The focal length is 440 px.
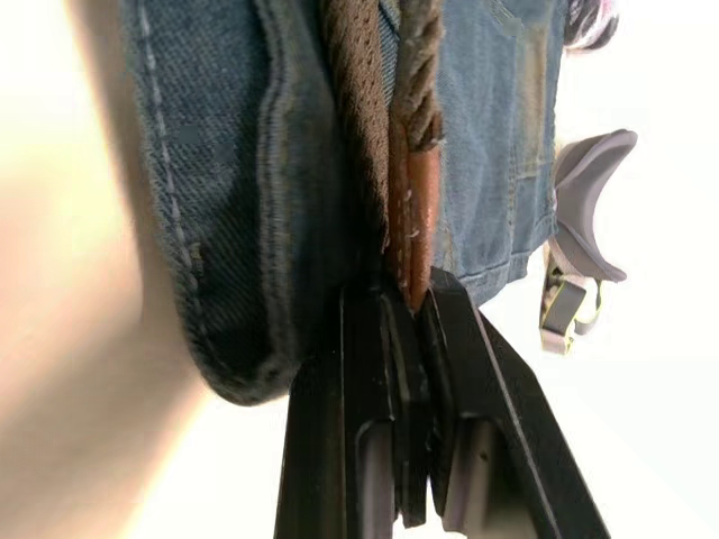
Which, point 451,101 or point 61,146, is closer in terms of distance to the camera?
point 61,146

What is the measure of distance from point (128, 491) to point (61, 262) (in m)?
0.052

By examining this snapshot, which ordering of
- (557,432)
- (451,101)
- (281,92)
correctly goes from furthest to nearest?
(451,101) → (281,92) → (557,432)

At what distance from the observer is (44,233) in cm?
7.2

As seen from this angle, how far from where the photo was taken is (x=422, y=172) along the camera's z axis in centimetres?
6.4

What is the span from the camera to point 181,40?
0.239 ft

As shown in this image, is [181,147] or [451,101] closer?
[181,147]

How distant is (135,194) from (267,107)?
2.9 centimetres

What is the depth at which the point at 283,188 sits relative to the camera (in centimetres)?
7.8

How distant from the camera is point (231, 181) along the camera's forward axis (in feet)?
0.251

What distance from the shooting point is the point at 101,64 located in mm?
76

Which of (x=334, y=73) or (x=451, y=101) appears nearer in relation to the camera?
(x=334, y=73)

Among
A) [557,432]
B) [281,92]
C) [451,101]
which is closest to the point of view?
[557,432]

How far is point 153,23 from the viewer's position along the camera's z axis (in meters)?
0.071

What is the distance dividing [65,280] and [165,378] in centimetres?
2.9

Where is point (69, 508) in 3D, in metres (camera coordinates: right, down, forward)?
(-0.055, 0.047, 0.083)

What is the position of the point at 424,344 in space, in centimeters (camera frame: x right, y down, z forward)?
(1.0, 1.2, 6.7)

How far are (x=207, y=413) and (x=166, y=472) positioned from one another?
0.049ft

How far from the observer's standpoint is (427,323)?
67mm

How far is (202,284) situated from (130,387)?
0.096 feet

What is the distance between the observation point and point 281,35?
0.258 feet

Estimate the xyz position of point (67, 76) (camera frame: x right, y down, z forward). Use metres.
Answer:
(-0.048, -0.031, 0.073)
